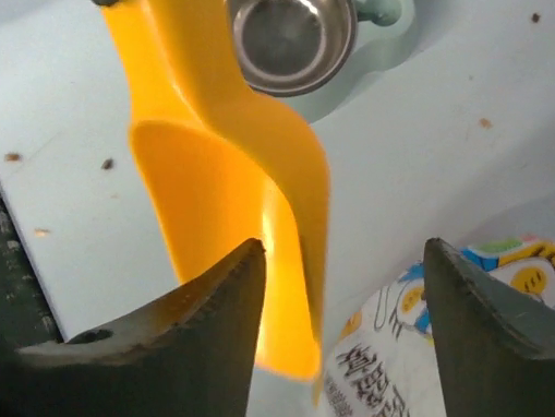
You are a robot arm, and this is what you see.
[request] Next, the distance between the surface at (288, 79) and the surface at (217, 283). (in cm)
[reply] Approx. 35.5 cm.
[request] Is the distance from the camera to the surface at (217, 283) greater than the distance to the surface at (288, 79)?
[reply] No.
[request] Which of the two, the surface at (458, 174) or the surface at (202, 261), is further from the camera?
[reply] The surface at (458, 174).
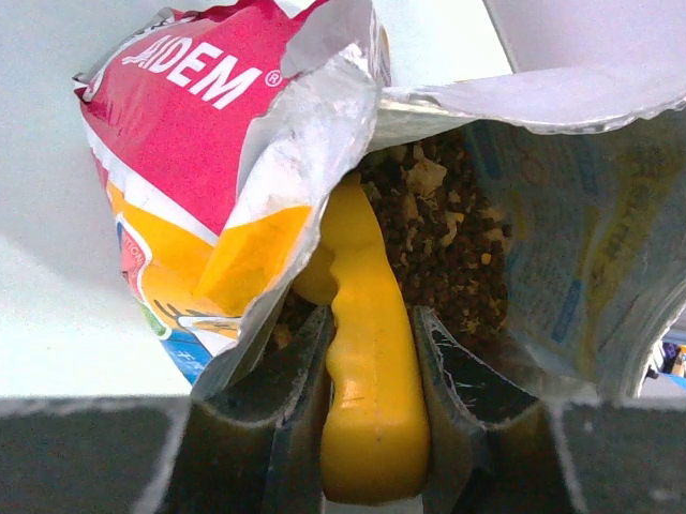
[request] Next, the distance between the surface at (271, 393) and the surface at (338, 383). (in cm)
[reply] Approx. 2.0 cm.
[request] Is the distance from the camera to the surface at (453, 133) greater than the distance to the surface at (338, 383)?
[reply] Yes.
[request] Which of the two, the surface at (140, 92) or the surface at (271, 393), is further from the camera?
[reply] The surface at (140, 92).
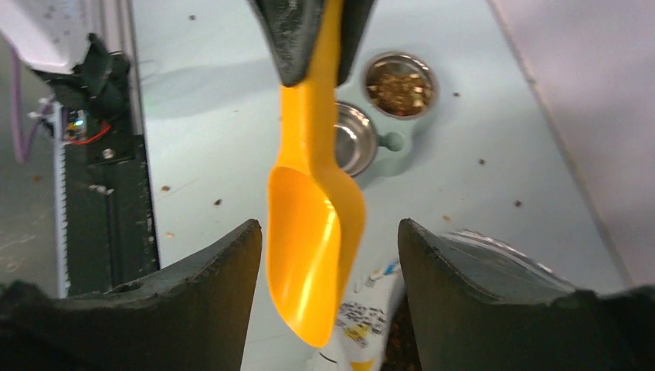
[request] Next, the distance between the surface at (118, 212) and the surface at (163, 195). (in cm)
[reply] Approx. 6.8 cm.
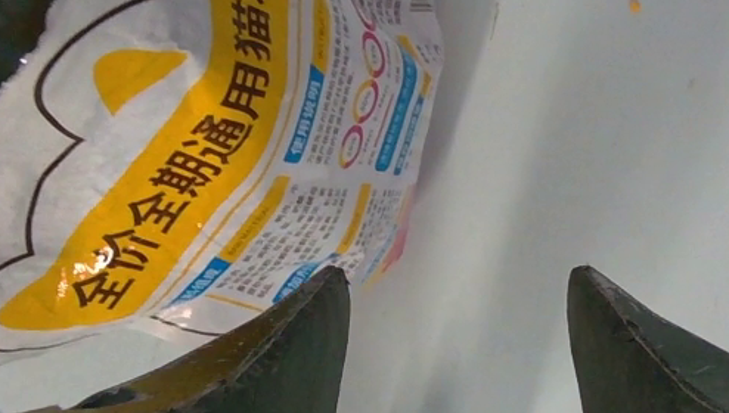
[request] Next, the distance between the surface at (235, 15) and the surface at (642, 283). (in cm)
[reply] Approx. 34.5 cm.
